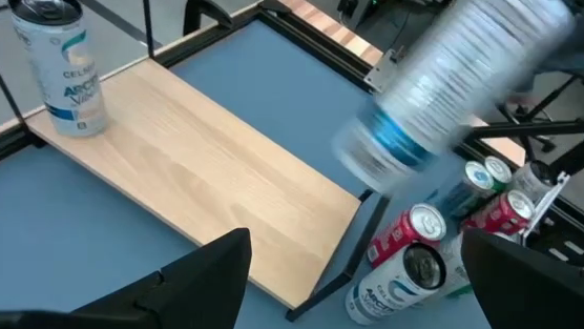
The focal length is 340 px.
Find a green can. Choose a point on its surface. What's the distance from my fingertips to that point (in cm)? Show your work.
Where the fingertips would meet: pixel (356, 243), depth ≈ 11.0 cm
Green can: pixel (498, 169), depth ≈ 59.8 cm
Forward = object depth - fingertip depth = 59.8 - 11.0 = 48.8 cm
Right of the fingertips ≈ 29.6 cm
Down from the fingertips ≈ -4.5 cm
Straight-line distance = √(forward² + right² + down²) = √(48.8² + 29.6² + (-4.5)²) = 57.3 cm
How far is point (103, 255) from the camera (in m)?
0.40
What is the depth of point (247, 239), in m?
0.10
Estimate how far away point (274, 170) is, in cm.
50.6
